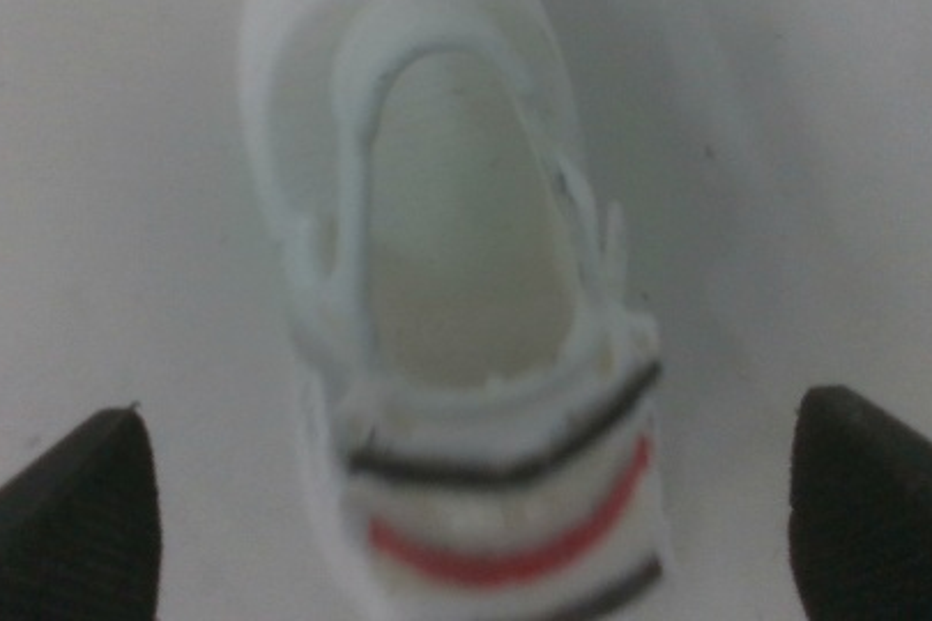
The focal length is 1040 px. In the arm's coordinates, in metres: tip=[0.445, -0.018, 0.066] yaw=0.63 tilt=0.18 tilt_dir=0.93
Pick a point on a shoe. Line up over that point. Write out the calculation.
Shoe: at (454, 254)
Going straight down, the gripper lands at: (423, 300)
Gap right in the picture ~ 0.006 m
Gap up in the picture ~ 0.006 m
Picture right, in the arm's axes = (cos(yaw), sin(yaw)) = (cos(0.63), sin(0.63)) = (0.808, 0.589)
Picture up, in the arm's axes = (-sin(yaw), cos(yaw)) = (-0.589, 0.808)
Move = gap right * picture right + gap up * picture up = 0.006 * (0.808, 0.589) + 0.006 * (-0.589, 0.808) = (0.001, 0.008) m
New position = tip + move = (0.445, -0.018) + (0.001, 0.008) = (0.446, -0.010) m
Distance to move = sqrt(0.001**2 + 0.008**2) = 0.008 m
Lined up already (within 0.02 m)? 0.008 < 0.02, so yes
